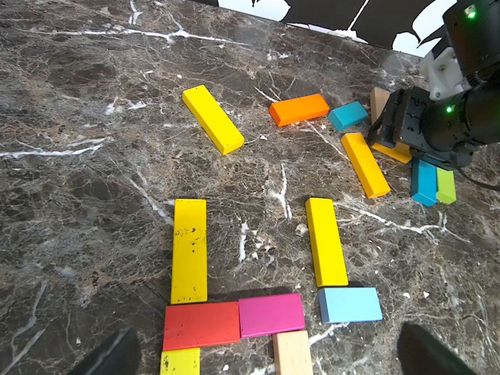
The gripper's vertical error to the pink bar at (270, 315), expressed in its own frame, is 5 in down.
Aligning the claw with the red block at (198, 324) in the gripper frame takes 2 in to the left and 4 in down.
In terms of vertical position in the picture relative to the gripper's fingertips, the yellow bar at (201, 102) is further up.
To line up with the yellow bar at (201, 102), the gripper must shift left.
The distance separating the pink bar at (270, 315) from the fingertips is 6 in.
